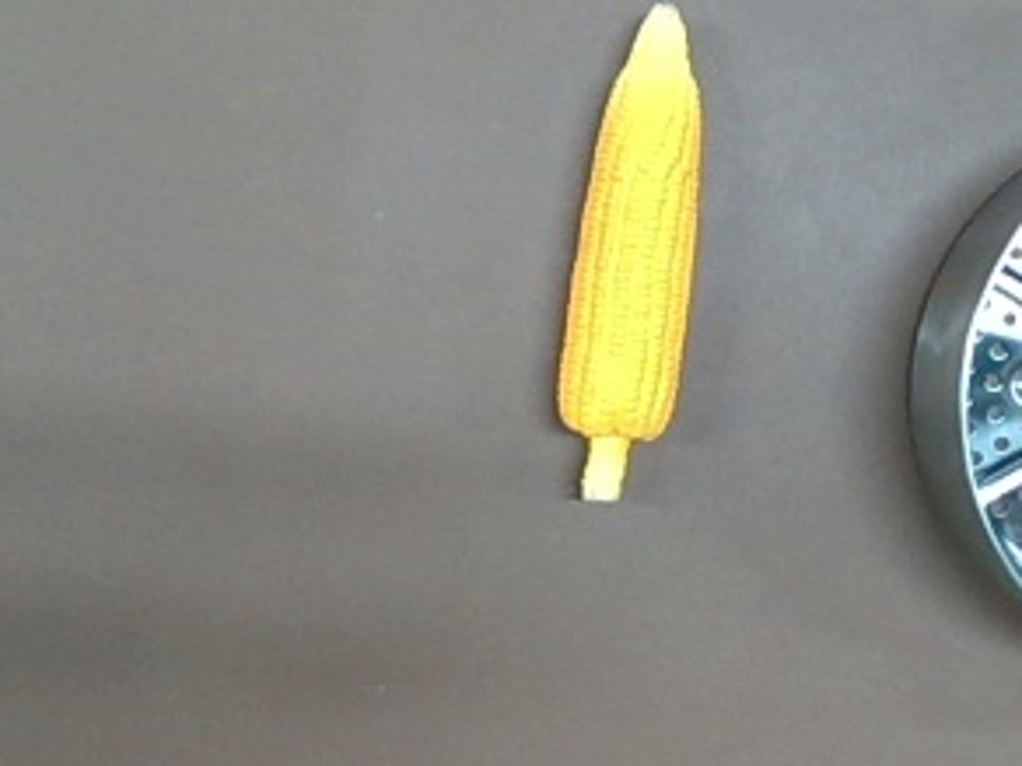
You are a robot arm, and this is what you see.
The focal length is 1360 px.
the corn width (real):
1.8 inches
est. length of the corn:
8.2 inches
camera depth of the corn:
21.9 inches
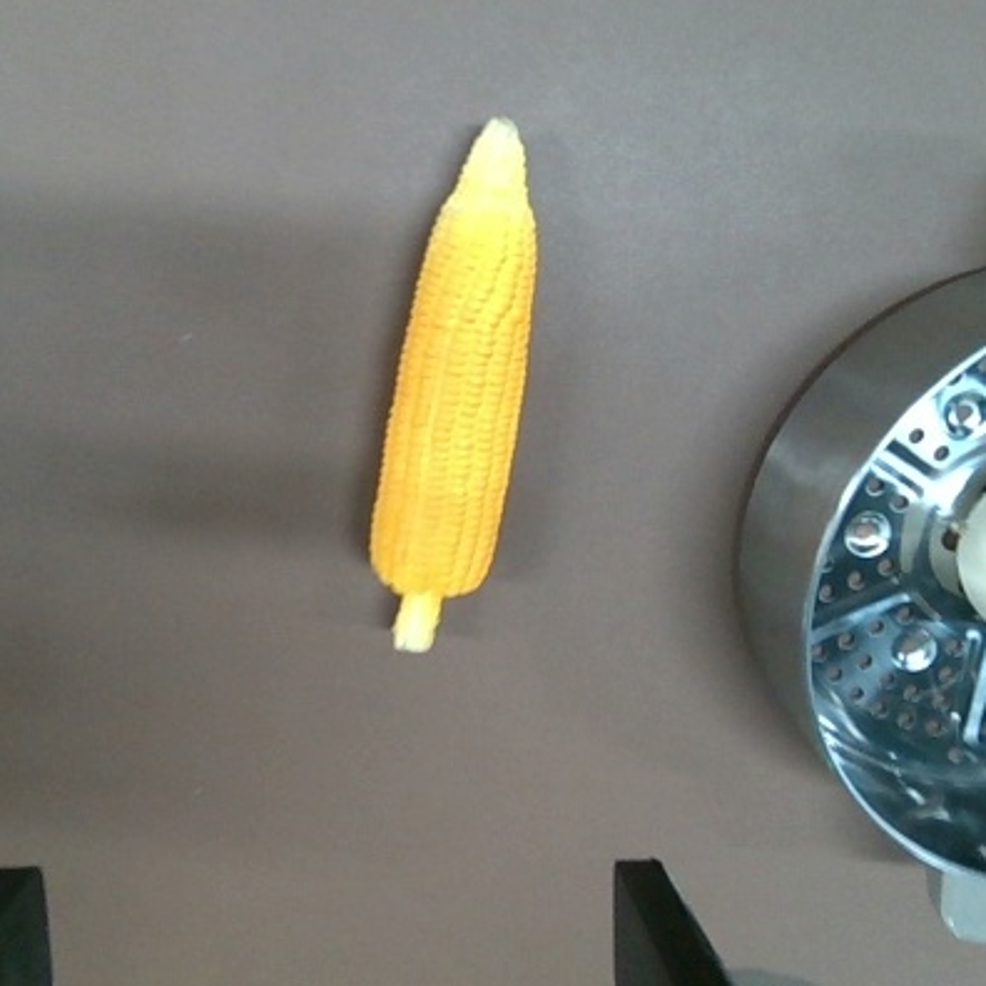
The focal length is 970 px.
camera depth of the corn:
13.7 inches
